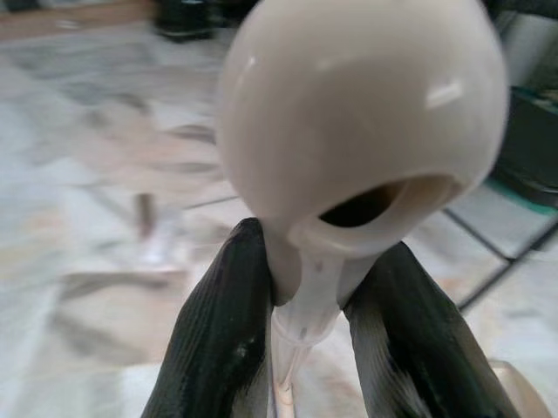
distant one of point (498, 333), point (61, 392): point (498, 333)
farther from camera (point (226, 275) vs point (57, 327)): point (57, 327)
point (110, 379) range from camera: 0.77 metres
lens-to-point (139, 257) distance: 0.95 metres
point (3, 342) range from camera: 0.80 metres
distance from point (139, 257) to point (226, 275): 0.97 metres
